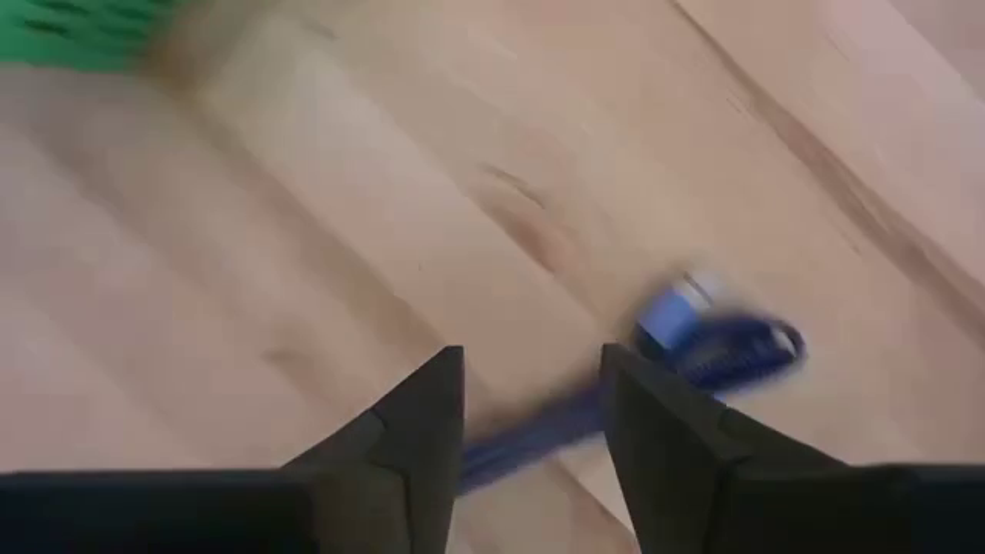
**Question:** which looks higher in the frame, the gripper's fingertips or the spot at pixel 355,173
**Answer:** The spot at pixel 355,173.

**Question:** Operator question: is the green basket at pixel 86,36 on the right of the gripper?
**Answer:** No.

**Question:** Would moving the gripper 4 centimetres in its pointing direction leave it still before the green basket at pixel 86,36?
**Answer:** Yes.

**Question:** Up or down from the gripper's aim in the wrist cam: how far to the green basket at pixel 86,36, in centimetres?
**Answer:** 7.2 up

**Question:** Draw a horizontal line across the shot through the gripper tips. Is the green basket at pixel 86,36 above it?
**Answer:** Yes.

